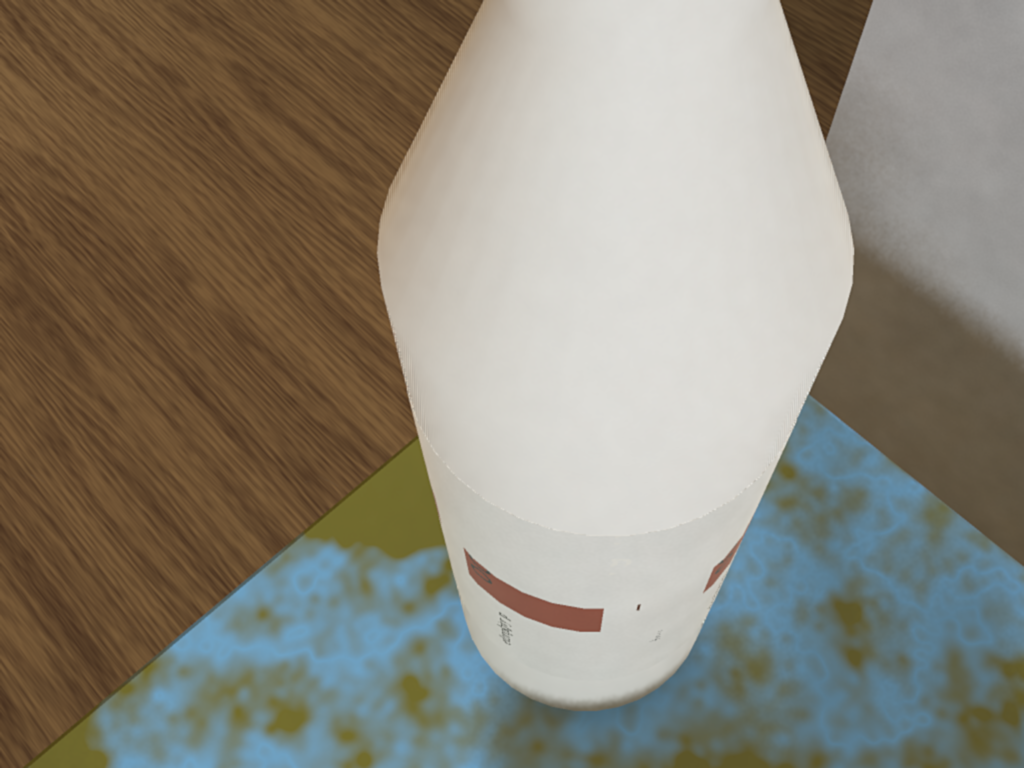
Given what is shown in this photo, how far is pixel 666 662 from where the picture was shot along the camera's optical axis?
292mm

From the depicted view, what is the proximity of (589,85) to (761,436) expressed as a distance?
70 millimetres

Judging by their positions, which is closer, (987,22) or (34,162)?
(987,22)

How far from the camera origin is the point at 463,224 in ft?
0.471

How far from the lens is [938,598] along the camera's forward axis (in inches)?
13.03

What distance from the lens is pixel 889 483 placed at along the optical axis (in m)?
0.349

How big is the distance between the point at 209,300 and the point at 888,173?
3.360ft

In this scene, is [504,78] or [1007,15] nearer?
[504,78]

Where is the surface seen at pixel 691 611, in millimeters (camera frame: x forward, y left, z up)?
(253, -42, -54)

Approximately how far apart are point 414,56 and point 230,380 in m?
0.561

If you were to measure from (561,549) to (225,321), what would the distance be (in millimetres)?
1203

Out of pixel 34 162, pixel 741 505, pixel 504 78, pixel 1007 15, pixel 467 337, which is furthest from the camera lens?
pixel 34 162

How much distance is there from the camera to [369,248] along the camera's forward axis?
138.1 centimetres

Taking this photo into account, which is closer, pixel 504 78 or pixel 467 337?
pixel 504 78

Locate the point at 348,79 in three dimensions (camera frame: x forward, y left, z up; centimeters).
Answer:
(152.1, 23.2, 43.2)

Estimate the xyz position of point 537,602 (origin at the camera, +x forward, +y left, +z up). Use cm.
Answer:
(22.9, -0.5, -4.7)

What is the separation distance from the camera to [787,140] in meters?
0.135

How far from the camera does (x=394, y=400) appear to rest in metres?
1.276

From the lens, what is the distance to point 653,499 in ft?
0.567

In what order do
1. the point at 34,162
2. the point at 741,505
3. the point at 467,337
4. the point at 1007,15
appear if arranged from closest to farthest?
the point at 467,337
the point at 741,505
the point at 1007,15
the point at 34,162

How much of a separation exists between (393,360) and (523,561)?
1105mm

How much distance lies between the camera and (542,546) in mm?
197

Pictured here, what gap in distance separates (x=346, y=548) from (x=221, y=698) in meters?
0.058
